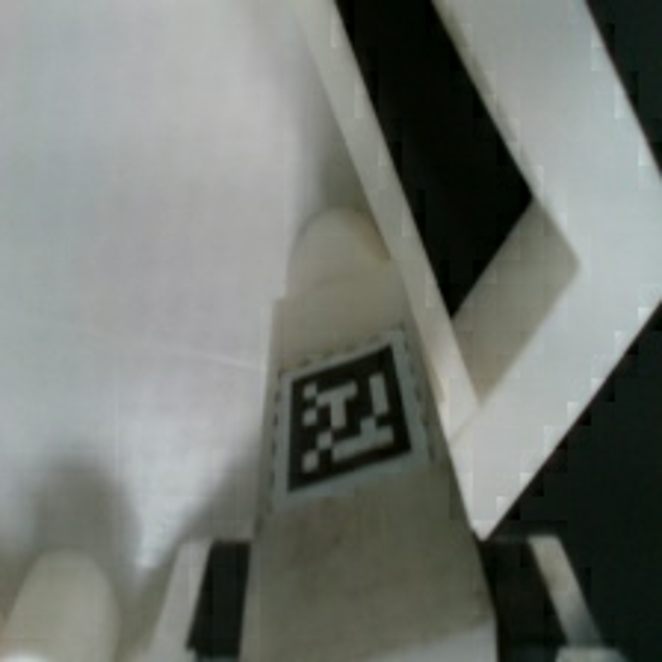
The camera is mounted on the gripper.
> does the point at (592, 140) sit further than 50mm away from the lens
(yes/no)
yes
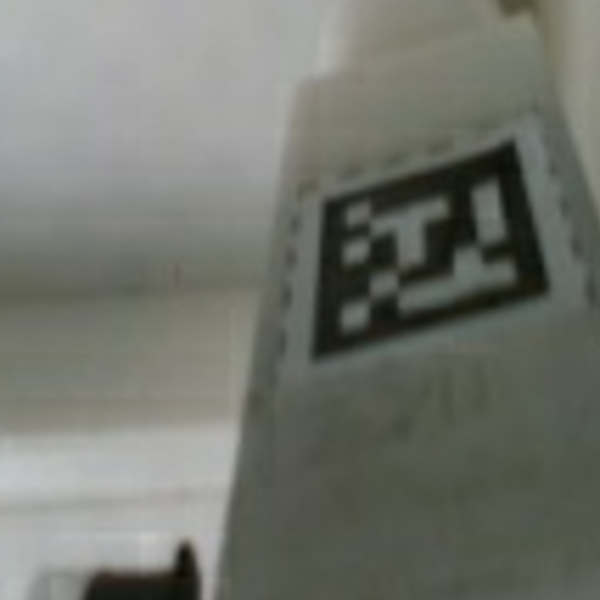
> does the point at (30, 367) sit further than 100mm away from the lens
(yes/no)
yes
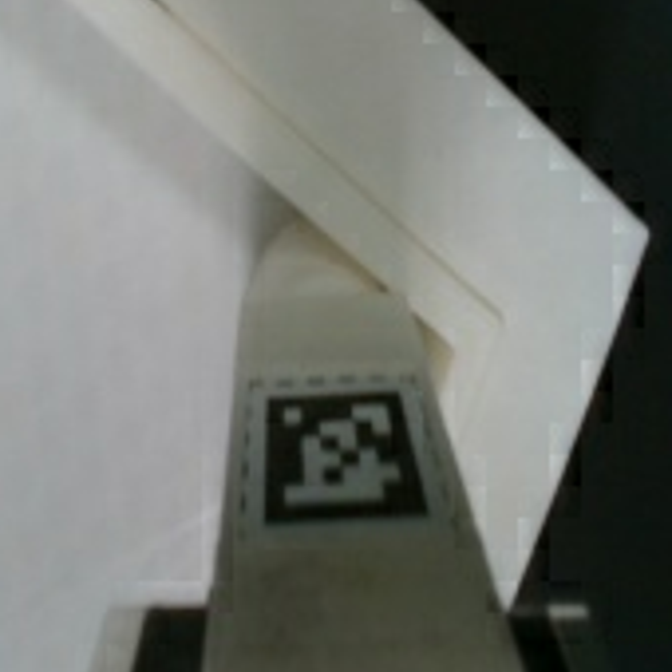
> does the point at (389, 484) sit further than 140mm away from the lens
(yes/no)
no
